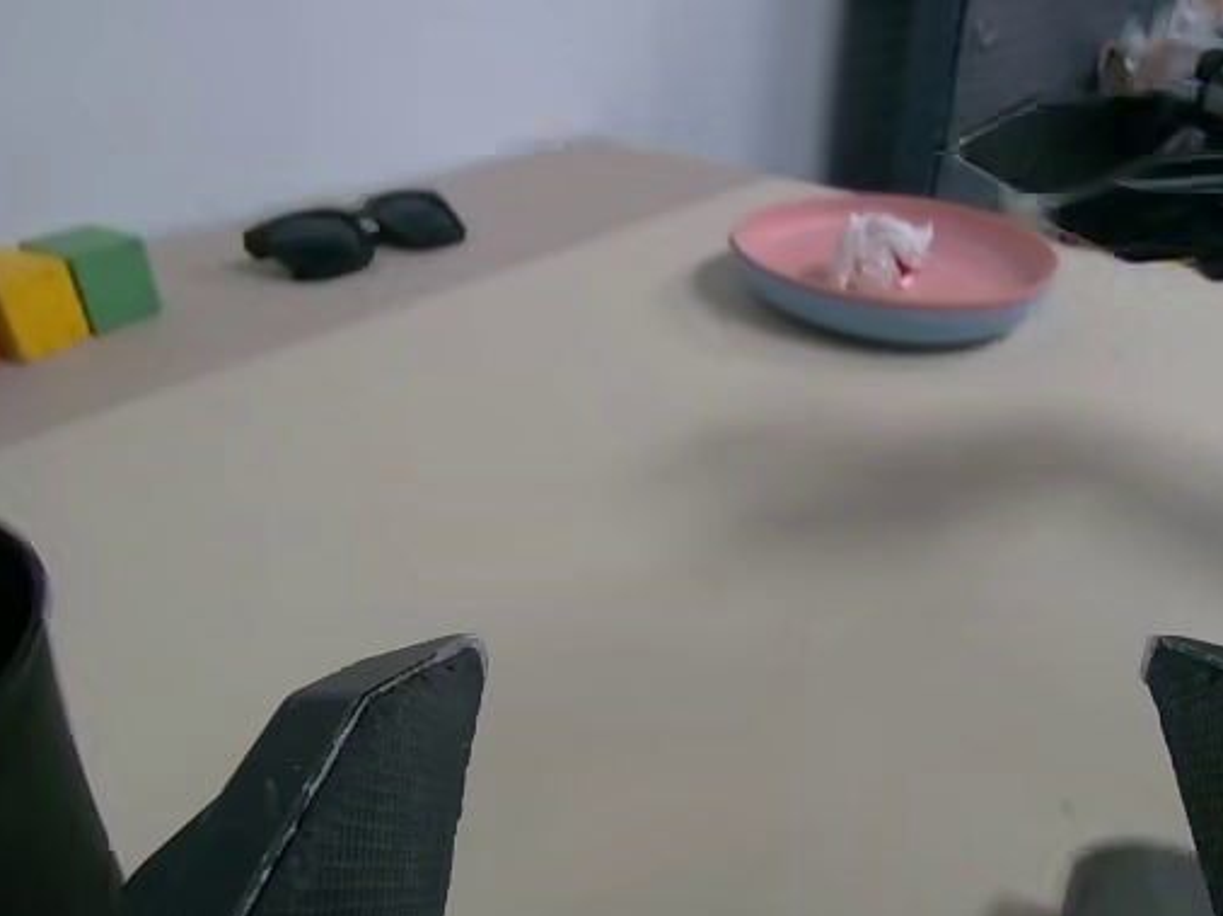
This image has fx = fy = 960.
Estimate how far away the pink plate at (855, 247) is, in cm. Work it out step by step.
Physical size ≈ 19.1 cm
Opposite edges: (733, 236), (1056, 265)
Apparent size = √((1056 - 733)² + (265 - 236)²) = 324 px
Distance from the camera = focal length × physical size / apparent size = 960 × 19.1 / 324 = 56.6 cm
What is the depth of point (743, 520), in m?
0.365
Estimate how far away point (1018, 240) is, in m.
0.589
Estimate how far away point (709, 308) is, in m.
0.547
